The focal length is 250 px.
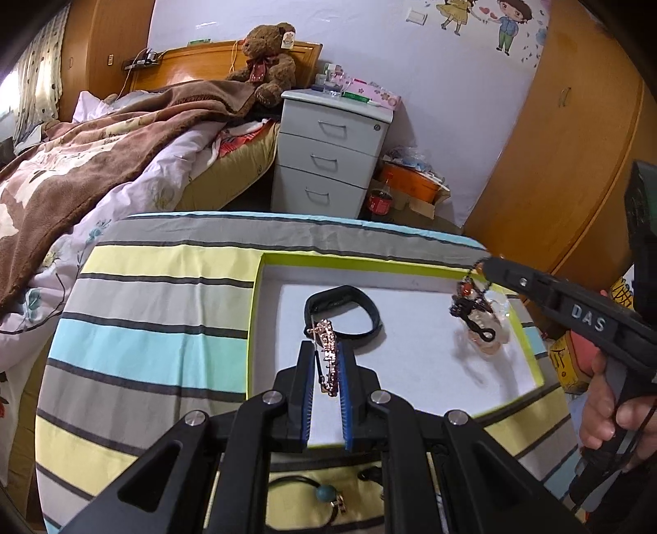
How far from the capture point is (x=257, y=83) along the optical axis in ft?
2.545

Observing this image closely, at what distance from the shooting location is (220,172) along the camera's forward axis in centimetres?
66.4

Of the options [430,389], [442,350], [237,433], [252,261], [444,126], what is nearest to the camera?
[237,433]

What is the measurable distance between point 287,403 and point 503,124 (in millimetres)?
1503

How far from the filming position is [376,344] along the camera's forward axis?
0.677 feet

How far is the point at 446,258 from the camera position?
1.057ft

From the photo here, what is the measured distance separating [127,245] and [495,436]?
0.426 metres

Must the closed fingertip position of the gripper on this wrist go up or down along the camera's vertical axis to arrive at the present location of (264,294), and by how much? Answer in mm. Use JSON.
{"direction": "up", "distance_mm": 25}

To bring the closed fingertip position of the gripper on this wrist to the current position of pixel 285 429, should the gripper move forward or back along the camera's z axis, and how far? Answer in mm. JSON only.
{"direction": "back", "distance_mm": 64}

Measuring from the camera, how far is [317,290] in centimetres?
23.2

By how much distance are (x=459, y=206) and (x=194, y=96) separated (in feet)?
4.710

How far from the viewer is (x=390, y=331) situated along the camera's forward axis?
21.9 cm

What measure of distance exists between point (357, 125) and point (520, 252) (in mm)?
727

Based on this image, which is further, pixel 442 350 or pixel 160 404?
pixel 442 350

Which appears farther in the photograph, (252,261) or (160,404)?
(252,261)

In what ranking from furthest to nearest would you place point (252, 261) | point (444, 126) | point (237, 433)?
point (444, 126) > point (252, 261) > point (237, 433)

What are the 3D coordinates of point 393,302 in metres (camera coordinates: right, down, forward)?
(0.068, 0.020, 0.242)

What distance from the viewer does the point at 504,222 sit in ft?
2.794

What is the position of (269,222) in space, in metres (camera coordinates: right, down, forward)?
(-0.064, -0.070, 0.286)

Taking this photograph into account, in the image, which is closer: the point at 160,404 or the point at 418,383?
the point at 160,404

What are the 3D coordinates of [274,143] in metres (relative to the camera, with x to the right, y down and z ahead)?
(-0.195, -0.536, 0.851)

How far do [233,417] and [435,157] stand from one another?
141.7cm

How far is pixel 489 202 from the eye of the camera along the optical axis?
1.029 metres

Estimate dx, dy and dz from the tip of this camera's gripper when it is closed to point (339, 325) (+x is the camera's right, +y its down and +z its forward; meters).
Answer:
(0.013, 0.001, 0.082)

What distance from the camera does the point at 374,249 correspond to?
0.295 m

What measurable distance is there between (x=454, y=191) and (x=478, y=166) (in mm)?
211

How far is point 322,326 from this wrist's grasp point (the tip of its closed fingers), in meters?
0.013
